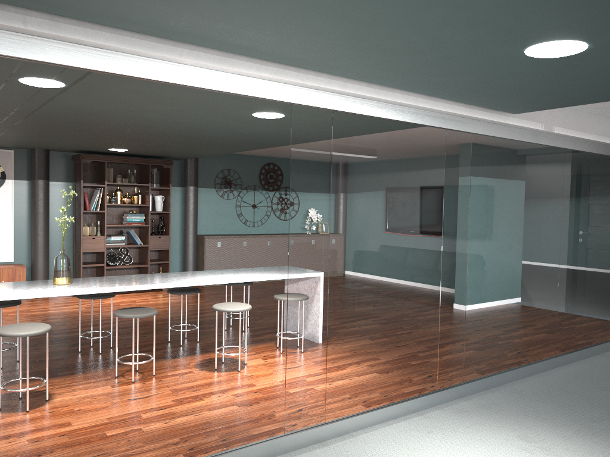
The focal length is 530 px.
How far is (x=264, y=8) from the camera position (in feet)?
6.13

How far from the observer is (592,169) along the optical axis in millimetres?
4781

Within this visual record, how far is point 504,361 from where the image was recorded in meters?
4.08

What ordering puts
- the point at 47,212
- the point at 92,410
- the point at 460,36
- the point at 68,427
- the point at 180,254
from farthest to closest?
the point at 180,254, the point at 47,212, the point at 92,410, the point at 68,427, the point at 460,36

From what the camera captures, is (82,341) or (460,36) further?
(82,341)

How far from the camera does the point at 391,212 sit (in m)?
3.27

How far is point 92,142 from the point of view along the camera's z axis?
625 centimetres

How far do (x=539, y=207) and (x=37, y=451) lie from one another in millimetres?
3878

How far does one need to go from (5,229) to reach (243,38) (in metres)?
6.26

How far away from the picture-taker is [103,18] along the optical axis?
200 centimetres

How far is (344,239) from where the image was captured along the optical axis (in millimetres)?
3052

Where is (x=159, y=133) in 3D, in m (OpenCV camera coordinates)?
(-1.46, -0.95, 5.30)

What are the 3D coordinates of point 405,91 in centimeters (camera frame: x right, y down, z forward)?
(61, -82, 317)

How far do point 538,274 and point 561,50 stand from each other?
2.52 m

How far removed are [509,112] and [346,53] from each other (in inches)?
72.8

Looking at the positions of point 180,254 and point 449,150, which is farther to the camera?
point 180,254

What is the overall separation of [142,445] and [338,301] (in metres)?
1.34

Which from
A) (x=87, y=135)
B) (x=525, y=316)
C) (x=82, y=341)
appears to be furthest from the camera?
(x=87, y=135)

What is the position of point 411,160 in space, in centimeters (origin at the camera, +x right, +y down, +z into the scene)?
(68, -43, 335)

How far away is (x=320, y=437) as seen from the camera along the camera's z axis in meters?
2.99

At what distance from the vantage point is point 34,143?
254 inches

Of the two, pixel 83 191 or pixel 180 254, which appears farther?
pixel 180 254

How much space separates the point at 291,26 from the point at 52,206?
6507 mm
